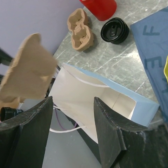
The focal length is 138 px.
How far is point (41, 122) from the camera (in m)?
0.106
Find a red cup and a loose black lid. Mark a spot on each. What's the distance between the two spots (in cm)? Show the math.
Red cup: pixel (99, 7), depth: about 56.2 cm
Loose black lid: pixel (114, 30), depth: about 52.5 cm
Difference in the image plane: about 12.1 cm
Depth difference = 56.2 - 52.5 = 3.7 cm
Distance = sqrt(difference in the image plane^2 + depth difference^2) = sqrt(12.1^2 + 3.7^2) = 12.7 cm
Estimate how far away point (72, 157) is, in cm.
61.4
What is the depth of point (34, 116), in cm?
9.1
